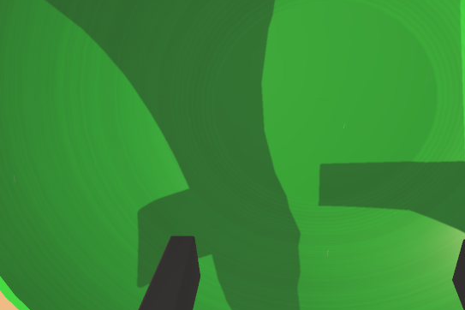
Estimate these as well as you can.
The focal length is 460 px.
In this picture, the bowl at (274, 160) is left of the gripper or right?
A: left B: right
A

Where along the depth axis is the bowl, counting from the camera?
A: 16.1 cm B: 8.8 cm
A

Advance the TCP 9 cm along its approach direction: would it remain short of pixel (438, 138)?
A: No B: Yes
A

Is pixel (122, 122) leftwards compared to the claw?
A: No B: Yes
B

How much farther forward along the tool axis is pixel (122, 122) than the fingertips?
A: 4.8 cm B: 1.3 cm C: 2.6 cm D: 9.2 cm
C

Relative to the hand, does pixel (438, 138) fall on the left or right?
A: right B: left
A

